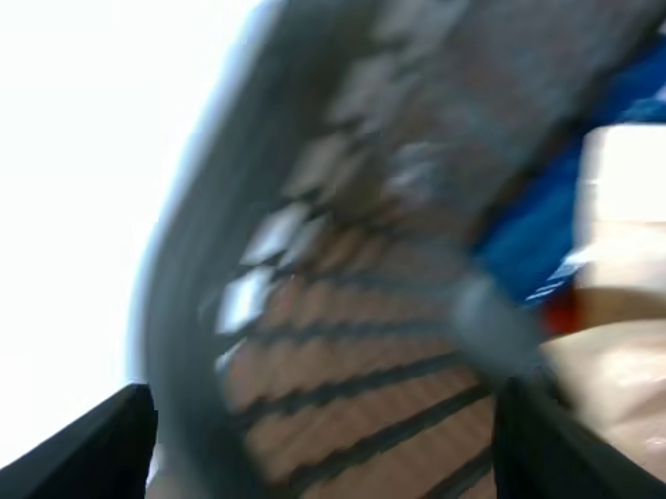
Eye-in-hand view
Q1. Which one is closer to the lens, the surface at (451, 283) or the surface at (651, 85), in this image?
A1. The surface at (651, 85).

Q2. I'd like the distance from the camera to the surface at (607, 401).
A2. Approximately 8.7 inches.

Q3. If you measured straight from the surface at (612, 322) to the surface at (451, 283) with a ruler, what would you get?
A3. Approximately 4.4 inches.

